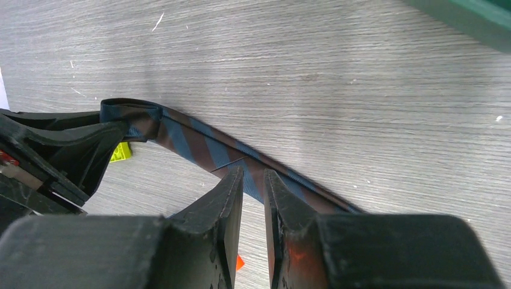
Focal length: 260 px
Does the green divided tray seen at [479, 17] have to shift right or left so it's in the horizontal middle of the photo?
left

Looking at this photo, which direction (right or left) should the gripper shift to avoid the fabric seen at [160, 126]?
right

Destination is the green divided tray seen at [479, 17]. Moving the fabric seen at [160, 126] there: closer to the camera or farther from the camera?
closer

With the green divided tray seen at [479, 17] as the reference, is the fabric seen at [160, 126] down or up on screen?
down

